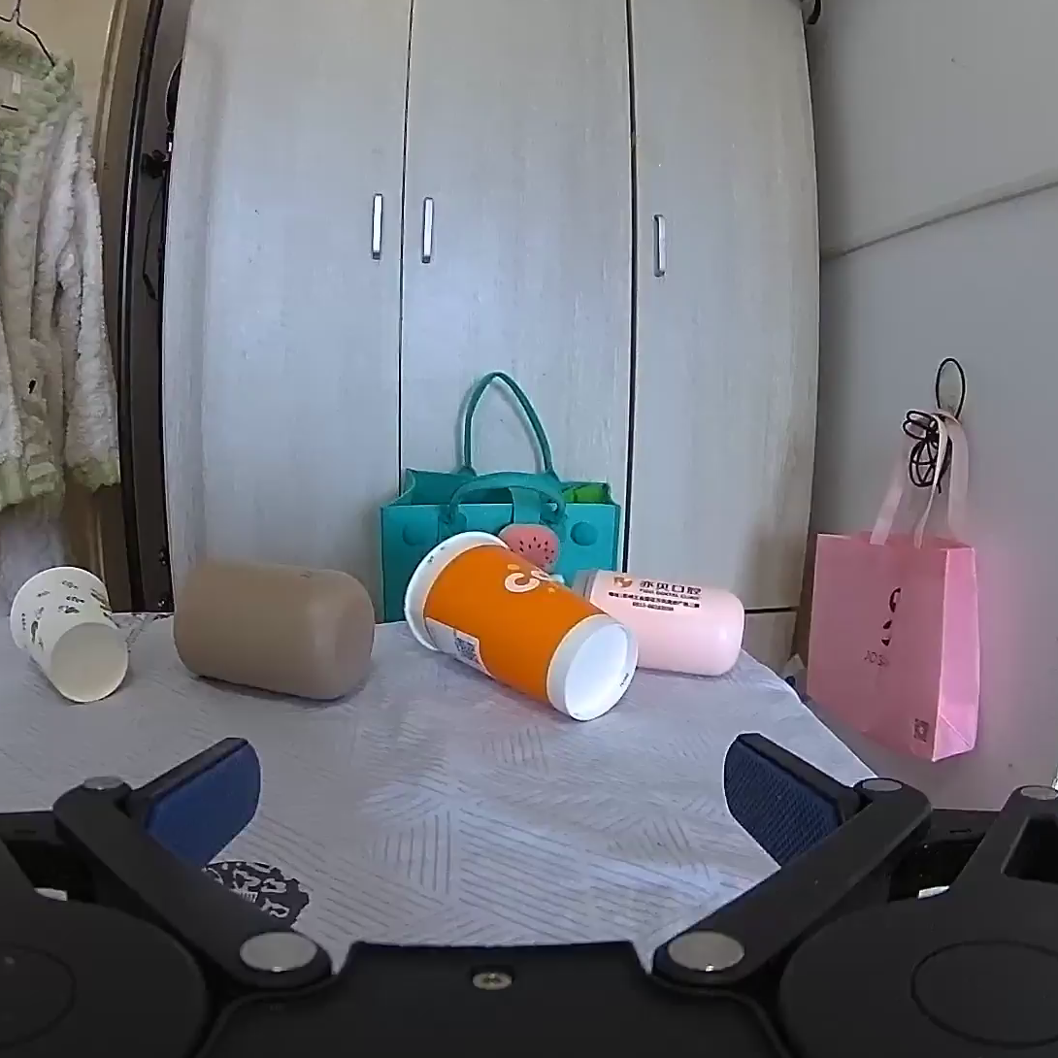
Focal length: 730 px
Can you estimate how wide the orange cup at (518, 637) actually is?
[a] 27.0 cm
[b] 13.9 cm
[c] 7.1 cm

[c] 7.1 cm

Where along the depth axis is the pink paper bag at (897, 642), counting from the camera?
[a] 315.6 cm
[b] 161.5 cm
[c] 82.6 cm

[c] 82.6 cm

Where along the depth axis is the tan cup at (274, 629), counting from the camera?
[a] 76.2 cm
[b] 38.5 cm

[b] 38.5 cm

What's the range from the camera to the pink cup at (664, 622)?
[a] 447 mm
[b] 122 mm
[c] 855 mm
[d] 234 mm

[a] 447 mm

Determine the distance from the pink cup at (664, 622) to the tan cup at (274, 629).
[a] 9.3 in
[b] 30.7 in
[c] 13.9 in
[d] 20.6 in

[a] 9.3 in

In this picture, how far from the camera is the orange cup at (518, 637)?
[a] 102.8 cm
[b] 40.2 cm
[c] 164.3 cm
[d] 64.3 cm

[b] 40.2 cm

